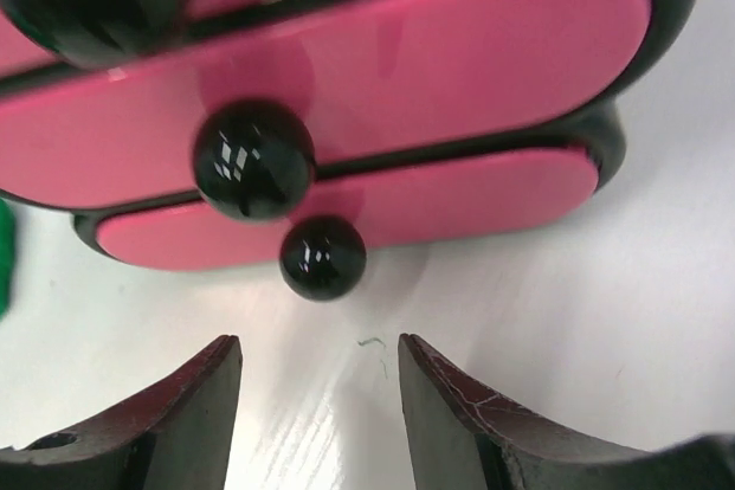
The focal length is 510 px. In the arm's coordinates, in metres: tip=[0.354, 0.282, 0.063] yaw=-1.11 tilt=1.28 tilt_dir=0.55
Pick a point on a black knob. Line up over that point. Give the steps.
Black knob: pixel (322, 255)
Going straight down, the gripper lands at: (355, 376)
Error right in the image ~ 0.001 m
Error up in the image ~ 0.030 m
Image right, in the arm's axes = (cos(yaw), sin(yaw)) = (cos(-1.11), sin(-1.11)) = (0.445, -0.896)
Image up, in the arm's axes = (-sin(yaw), cos(yaw)) = (0.896, 0.445)
Move = error right * image right + error up * image up = 0.001 * (0.445, -0.896) + 0.030 * (0.896, 0.445) = (0.027, 0.012) m
Target = tip + move = (0.354, 0.282) + (0.027, 0.012) = (0.381, 0.294) m
Length of the move = sqrt(0.027**2 + 0.012**2) = 0.030 m
Already lined up (within 0.02 m)? 0.030 >= 0.02, so no
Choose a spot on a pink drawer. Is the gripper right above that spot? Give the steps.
Pink drawer: pixel (500, 192)
Going straight down, the gripper lands at: (355, 376)
Error right in the image ~ 0.057 m
Error up in the image ~ 0.047 m
Image right, in the arm's axes = (cos(yaw), sin(yaw)) = (cos(-1.11), sin(-1.11)) = (0.445, -0.896)
Image up, in the arm's axes = (-sin(yaw), cos(yaw)) = (0.896, 0.445)
Move = error right * image right + error up * image up = 0.057 * (0.445, -0.896) + 0.047 * (0.896, 0.445) = (0.067, -0.030) m
Target = tip + move = (0.354, 0.282) + (0.067, -0.030) = (0.421, 0.252) m
Length of the move = sqrt(0.067**2 + (-0.030)**2) = 0.073 m
Lined up (within 0.02 m)? 0.073 >= 0.02, so no
